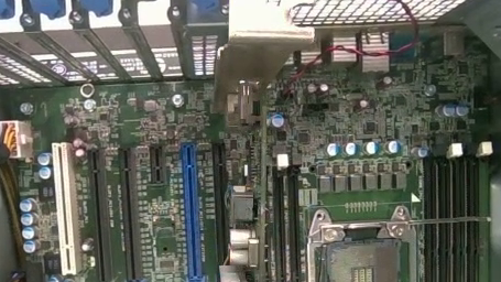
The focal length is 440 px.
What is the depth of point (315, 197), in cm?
29.5
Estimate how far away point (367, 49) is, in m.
0.260
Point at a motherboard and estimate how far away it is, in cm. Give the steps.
Pixel: (138, 177)
Edges: (23, 224), (486, 224)
Size in pixels = 486 - 23 = 463 px
True size ≈ 31.4 cm
Depth = focal length × true size / size in pixels = 440 × 31.4 / 463 = 29.8 cm
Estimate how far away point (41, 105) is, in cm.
28.6
